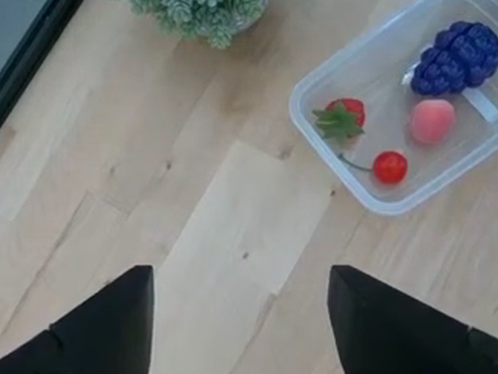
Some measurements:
How far does the small strawberry at x=340, y=118 lie from the point of view of this shot? [millimetres]

376 millimeters

How far must the arm move sideways so the gripper is aligned with the small strawberry at x=340, y=118? [millimetres]

96 millimeters right

How much left-right adjustment before the fingers are lined up with the peach-coloured ball? [millimetres]

160 millimeters right

Say the depth of the peach-coloured ball. [millimetres]

362 millimeters

